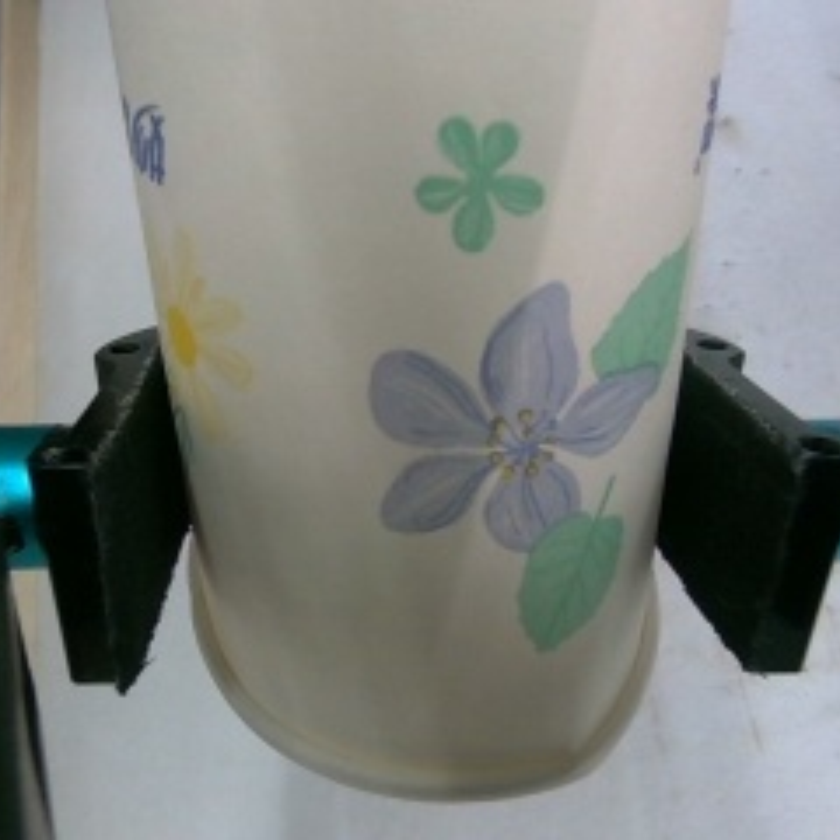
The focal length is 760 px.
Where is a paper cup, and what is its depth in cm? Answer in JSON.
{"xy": [418, 162], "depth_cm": 6.3}
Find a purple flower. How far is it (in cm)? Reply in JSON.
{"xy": [495, 435], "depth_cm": 7.4}
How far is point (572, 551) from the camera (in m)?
0.08
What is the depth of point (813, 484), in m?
0.08
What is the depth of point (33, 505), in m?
0.08
